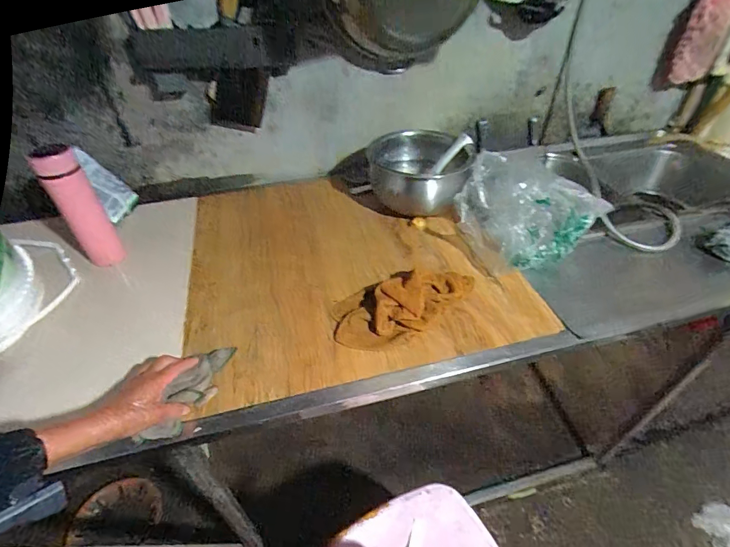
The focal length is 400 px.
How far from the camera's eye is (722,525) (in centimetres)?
109.0

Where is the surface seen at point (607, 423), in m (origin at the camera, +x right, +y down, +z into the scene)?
(0.789, 0.488, 1.298)

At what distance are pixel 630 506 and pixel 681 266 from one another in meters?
0.824

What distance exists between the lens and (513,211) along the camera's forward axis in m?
0.743

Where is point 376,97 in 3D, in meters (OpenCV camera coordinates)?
(0.034, -0.516, 1.169)

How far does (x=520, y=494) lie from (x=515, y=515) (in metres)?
0.062

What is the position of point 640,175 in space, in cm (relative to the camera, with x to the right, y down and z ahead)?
(83.4, -29.8, 121.0)

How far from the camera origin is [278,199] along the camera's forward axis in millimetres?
1005

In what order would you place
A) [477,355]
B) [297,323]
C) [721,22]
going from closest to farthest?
[477,355] → [297,323] → [721,22]

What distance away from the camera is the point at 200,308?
2.299ft

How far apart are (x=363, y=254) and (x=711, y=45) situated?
1.166 meters

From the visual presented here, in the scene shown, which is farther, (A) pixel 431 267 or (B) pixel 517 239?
(A) pixel 431 267

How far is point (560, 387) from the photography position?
1.365m

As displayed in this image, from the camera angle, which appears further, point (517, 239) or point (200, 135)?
point (200, 135)

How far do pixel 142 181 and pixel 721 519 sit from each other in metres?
1.767

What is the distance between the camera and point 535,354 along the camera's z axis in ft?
2.020

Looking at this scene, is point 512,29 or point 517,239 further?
point 512,29

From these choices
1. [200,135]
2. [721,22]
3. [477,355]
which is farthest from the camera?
[721,22]

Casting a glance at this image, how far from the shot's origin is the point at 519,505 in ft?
3.827

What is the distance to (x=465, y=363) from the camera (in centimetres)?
60.6

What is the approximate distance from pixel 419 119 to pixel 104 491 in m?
1.459

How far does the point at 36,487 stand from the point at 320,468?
104.8cm

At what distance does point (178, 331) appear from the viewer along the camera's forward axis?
2.783ft
